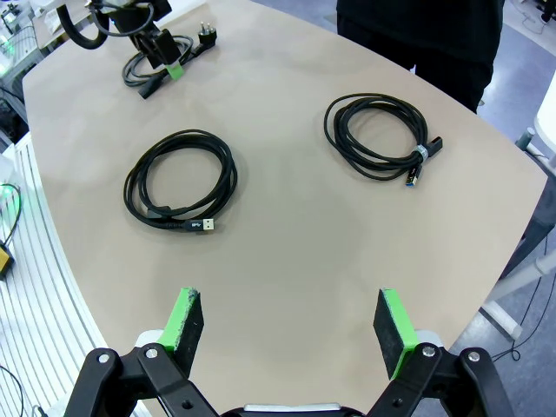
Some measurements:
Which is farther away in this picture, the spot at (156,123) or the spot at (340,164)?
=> The spot at (156,123)
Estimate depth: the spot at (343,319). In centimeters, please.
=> 30.6 cm
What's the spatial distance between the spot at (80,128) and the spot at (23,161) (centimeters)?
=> 44.8 cm
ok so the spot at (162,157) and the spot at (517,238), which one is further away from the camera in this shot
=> The spot at (162,157)
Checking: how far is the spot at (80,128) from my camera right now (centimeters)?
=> 49.8 cm
